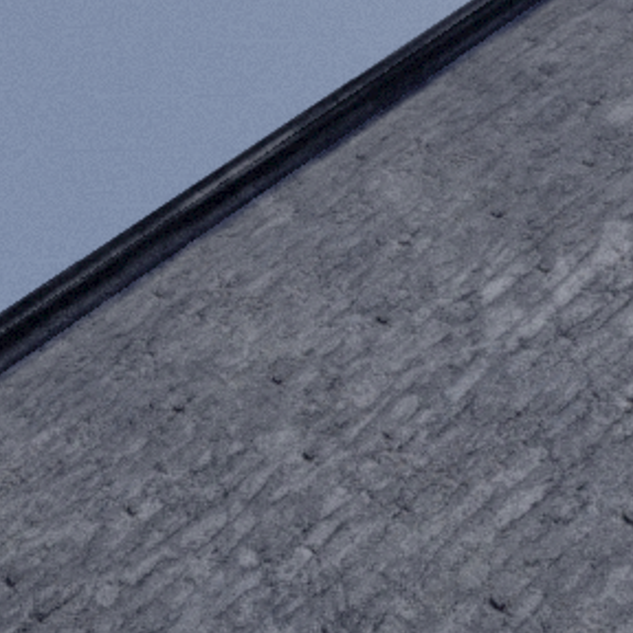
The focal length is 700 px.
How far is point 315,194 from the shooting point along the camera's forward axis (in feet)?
15.4

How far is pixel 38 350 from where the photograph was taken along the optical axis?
14.3ft

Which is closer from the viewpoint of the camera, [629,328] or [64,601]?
[64,601]

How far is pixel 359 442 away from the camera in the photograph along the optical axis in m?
3.35

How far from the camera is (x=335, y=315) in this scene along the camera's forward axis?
394cm

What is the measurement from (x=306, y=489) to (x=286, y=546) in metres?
0.29

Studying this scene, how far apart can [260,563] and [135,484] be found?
2.77 ft

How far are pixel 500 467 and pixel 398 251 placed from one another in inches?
60.4

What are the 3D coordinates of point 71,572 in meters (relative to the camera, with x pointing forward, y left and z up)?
(3.28, 1.16, -1.22)

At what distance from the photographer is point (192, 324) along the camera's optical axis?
13.7 ft

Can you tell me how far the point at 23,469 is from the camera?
149 inches

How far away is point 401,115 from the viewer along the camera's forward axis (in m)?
5.03

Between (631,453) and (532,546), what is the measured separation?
613 mm

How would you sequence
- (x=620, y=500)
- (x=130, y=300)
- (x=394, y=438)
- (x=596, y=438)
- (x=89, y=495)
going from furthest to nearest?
(x=130, y=300)
(x=89, y=495)
(x=394, y=438)
(x=596, y=438)
(x=620, y=500)

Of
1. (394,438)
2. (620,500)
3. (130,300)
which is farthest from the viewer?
(130,300)

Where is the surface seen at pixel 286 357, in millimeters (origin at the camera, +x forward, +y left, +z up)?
(3829, 156, -236)

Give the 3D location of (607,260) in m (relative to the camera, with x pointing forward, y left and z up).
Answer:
(3.71, -1.55, 0.28)

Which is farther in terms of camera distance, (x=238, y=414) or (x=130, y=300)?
(x=130, y=300)

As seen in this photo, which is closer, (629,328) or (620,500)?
(620,500)

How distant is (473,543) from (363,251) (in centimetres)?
193

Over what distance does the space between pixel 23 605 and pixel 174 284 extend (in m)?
2.03

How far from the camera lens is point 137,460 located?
143 inches

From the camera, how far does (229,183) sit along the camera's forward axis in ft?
15.5
